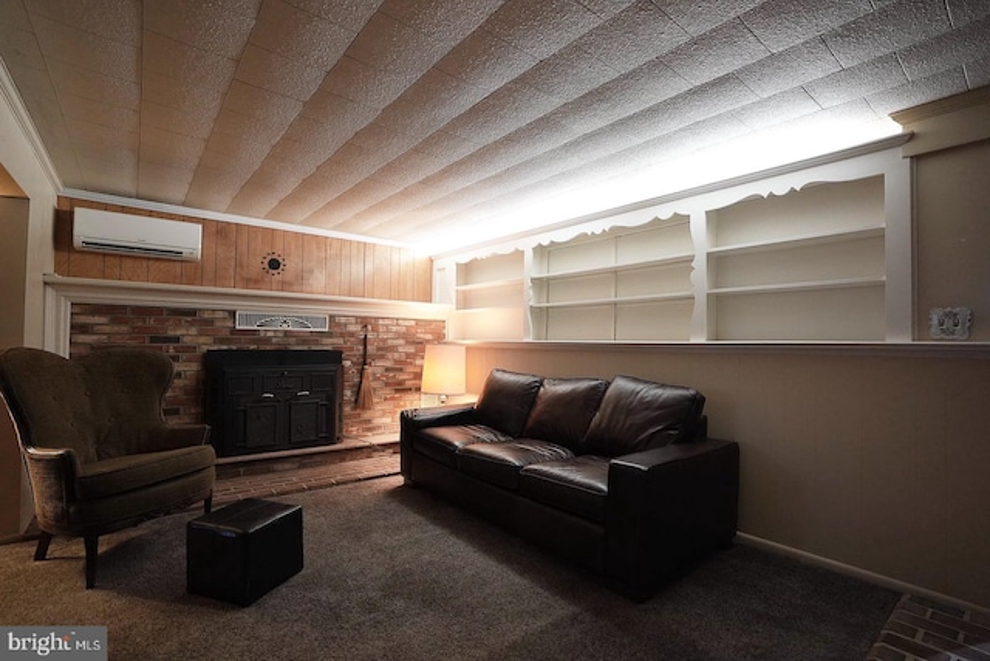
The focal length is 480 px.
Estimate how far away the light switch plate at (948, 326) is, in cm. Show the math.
Endpoints: (929, 323), (972, 323)
True span ≈ 18.2 cm
Apparent span = 972 - 929 = 43 px
Distance = focal length · true span / apparent span = 480 · 18.2 / 43 = 203.2 cm
